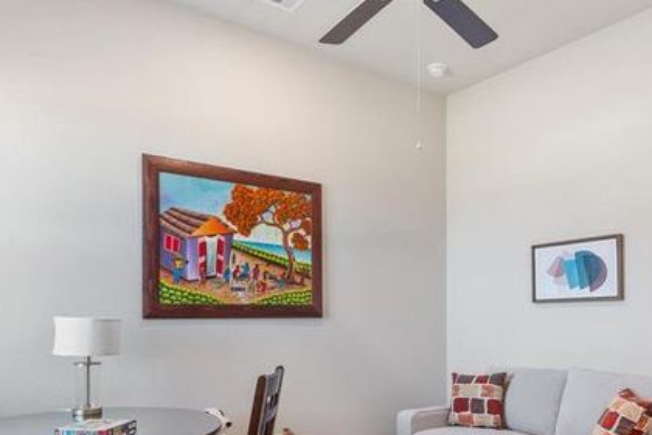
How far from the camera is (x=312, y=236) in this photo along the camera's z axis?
13.5 feet

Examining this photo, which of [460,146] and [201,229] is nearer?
[201,229]

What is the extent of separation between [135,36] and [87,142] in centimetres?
72

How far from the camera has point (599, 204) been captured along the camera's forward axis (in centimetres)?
373

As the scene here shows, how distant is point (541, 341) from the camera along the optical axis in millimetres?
3952

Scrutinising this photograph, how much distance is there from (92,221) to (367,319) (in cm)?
198

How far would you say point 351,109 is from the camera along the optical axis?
14.9 feet

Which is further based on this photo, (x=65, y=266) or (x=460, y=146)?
(x=460, y=146)

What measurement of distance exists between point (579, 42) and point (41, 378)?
12.9 ft

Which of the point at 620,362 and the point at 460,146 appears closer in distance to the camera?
the point at 620,362

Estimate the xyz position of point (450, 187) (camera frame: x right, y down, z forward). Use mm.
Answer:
(1085, -228, 4942)

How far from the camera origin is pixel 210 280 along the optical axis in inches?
144

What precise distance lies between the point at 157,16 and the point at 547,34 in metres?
2.49

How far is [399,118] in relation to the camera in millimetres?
4807

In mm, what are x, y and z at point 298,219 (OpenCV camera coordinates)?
(-166, 46, 4077)

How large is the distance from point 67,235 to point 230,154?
1.13 m

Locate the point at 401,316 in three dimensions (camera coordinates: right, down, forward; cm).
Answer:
(61, 80, 449)

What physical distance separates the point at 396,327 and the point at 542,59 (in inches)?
88.2

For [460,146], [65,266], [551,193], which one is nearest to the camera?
[65,266]

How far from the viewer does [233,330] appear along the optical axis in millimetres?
3705

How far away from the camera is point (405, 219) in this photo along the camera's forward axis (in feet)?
15.3

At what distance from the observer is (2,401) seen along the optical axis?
2969mm

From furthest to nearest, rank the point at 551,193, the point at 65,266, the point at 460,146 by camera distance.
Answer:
1. the point at 460,146
2. the point at 551,193
3. the point at 65,266
